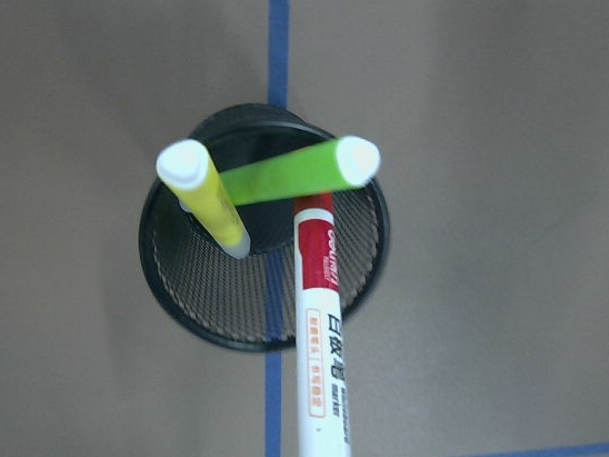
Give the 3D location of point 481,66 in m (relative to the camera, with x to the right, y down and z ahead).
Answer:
(0.092, -0.084, 0.269)

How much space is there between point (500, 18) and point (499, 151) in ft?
0.227

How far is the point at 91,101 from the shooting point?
0.246 m

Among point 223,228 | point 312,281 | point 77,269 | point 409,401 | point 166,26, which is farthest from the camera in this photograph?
point 409,401

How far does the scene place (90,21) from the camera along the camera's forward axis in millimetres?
235

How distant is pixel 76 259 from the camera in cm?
27.1

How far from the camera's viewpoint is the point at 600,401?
35.7 cm

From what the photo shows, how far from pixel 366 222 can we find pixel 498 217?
0.131m

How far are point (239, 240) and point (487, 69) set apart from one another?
162mm

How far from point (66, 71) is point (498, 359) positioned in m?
0.298

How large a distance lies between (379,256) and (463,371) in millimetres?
180

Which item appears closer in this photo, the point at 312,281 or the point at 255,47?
the point at 312,281

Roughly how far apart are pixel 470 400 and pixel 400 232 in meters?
0.130

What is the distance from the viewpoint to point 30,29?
0.761ft

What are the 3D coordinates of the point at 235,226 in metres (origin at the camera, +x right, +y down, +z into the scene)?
(-0.027, -0.001, 0.197)

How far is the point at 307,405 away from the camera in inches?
5.97

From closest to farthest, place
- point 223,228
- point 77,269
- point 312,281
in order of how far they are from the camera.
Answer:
point 312,281
point 223,228
point 77,269

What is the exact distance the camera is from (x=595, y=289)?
326 mm

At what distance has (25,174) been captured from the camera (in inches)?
9.94

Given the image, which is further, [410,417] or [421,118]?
[410,417]

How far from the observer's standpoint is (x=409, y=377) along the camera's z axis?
32.7 centimetres

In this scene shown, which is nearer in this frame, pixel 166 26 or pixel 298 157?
pixel 298 157

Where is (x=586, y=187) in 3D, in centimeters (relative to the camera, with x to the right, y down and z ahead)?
(16.2, -2.4, 30.1)
